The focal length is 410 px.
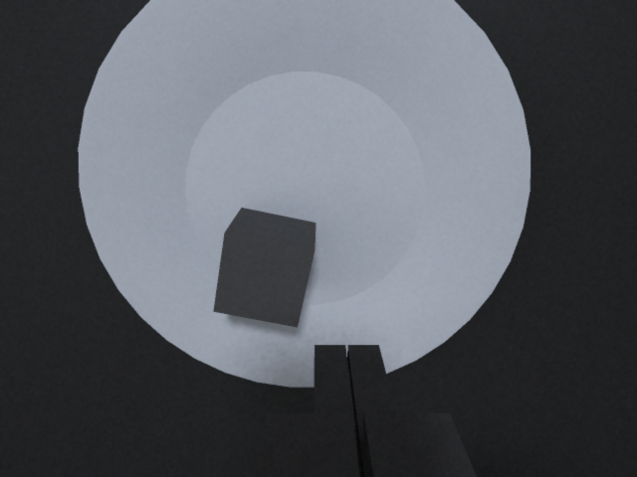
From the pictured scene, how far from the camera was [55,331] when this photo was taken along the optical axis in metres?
0.23

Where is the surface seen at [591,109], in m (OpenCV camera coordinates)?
(0.128, -0.060, 0.191)

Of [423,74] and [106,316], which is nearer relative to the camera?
[423,74]

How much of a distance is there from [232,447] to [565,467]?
21.9cm

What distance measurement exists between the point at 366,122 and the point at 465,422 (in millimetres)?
195

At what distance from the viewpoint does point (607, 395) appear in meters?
0.25

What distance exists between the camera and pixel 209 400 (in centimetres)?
25.1

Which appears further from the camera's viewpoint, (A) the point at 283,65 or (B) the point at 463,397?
(B) the point at 463,397

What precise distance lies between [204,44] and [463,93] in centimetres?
11.2

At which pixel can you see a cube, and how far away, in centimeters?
(265, 266), 17.3 centimeters

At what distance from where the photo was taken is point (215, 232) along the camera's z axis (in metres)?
0.21

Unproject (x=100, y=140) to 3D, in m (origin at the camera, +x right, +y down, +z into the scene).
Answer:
(-0.097, -0.044, 0.182)

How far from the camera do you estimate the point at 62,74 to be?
18.7 centimetres

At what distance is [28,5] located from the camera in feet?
0.58

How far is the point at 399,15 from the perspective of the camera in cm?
16.5

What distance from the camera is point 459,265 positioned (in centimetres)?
20.5

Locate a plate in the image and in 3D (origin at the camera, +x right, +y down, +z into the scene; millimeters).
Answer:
[318, 146], at (0, -44, 193)

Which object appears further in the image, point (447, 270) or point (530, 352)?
point (530, 352)

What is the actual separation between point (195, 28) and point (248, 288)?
111 millimetres
